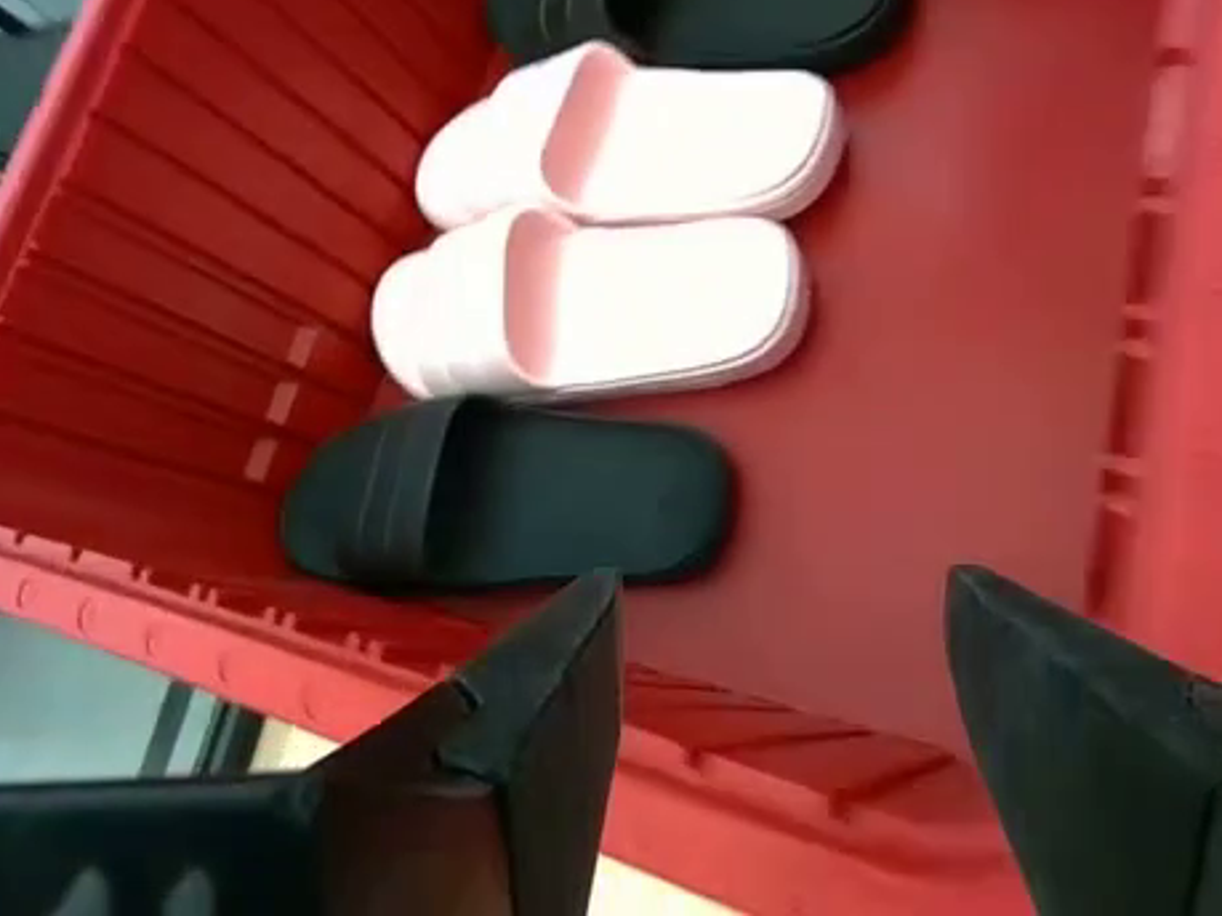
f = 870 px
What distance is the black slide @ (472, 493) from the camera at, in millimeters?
About 414 mm.
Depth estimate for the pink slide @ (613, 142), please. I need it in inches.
About 17.8 in.
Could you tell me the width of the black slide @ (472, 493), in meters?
About 0.088 m.
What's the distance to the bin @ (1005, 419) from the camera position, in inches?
About 14.3 in.
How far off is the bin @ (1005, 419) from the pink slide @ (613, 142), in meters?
About 0.246 m.
